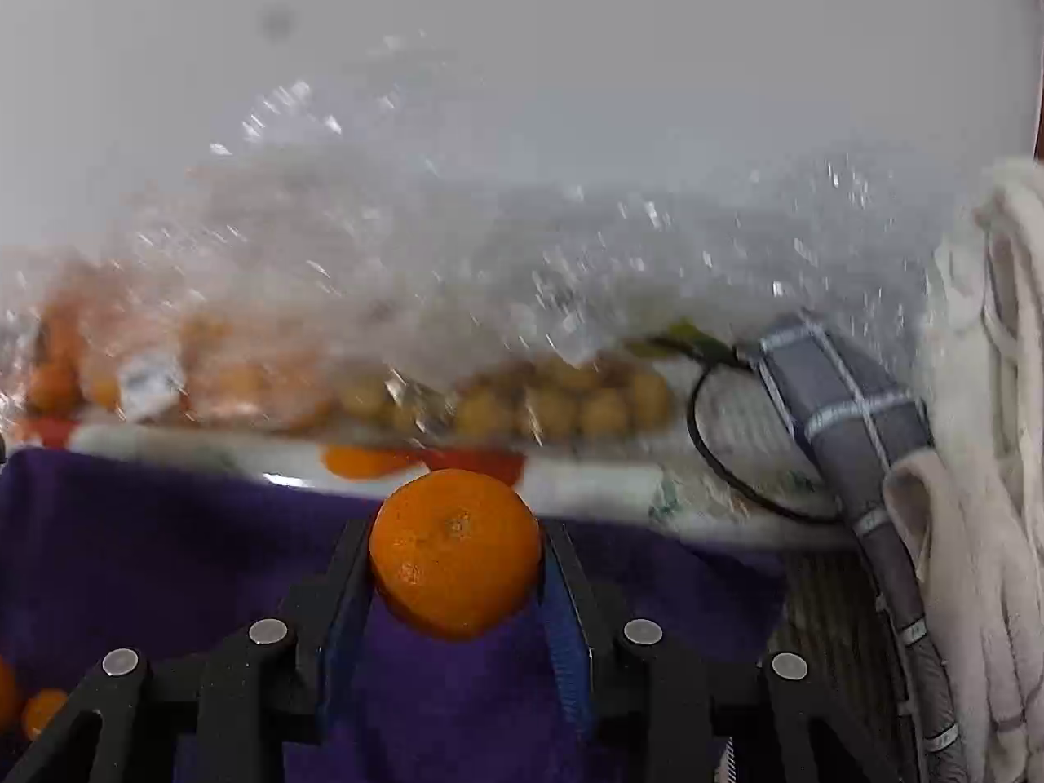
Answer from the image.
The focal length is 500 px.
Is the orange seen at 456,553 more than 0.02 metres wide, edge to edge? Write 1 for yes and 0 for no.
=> 1
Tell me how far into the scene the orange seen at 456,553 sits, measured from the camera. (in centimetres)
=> ~10.1 centimetres
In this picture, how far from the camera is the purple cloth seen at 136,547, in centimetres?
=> ~19.4 centimetres
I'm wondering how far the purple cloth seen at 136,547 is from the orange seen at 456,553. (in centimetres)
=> ~18.0 centimetres
